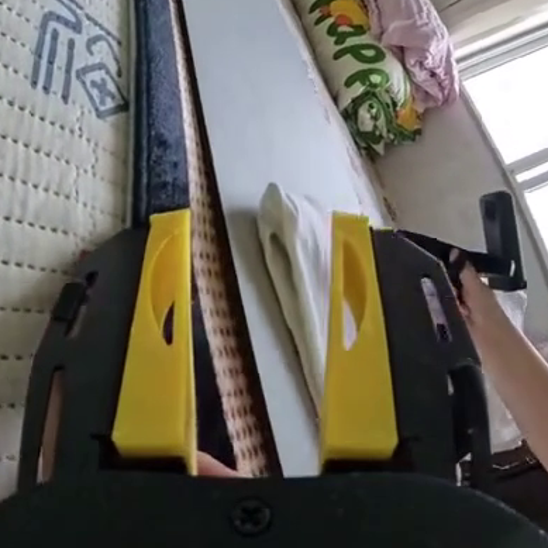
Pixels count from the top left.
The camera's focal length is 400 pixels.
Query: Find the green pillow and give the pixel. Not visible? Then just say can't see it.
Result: (347, 54)
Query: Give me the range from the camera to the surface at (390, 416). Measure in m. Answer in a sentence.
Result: In camera coordinates, the surface at (390, 416) has a depth of 0.07 m.
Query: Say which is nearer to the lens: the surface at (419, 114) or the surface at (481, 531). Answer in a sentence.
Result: Of the surface at (481, 531) and the surface at (419, 114), the one nearer the lens is the surface at (481, 531).
